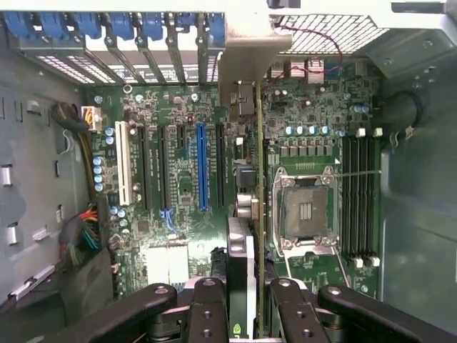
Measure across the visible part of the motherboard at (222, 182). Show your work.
Actual size ≈ 31.4 cm
Edges: (96, 183), (378, 182)
Size in pixels = √((378 - 96)² + (183 - 182)²) = 282 px
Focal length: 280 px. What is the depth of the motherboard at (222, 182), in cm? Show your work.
Depth = focal length × actual size / size in pixels = 280 × 31.4 / 282 = 31.2 cm
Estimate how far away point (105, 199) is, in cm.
29.4
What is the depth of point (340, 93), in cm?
31.3
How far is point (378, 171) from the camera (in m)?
0.324
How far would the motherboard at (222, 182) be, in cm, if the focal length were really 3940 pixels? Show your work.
Depth = focal length × actual size / size in pixels = 3940 × 31.4 / 282 = 438.7 cm
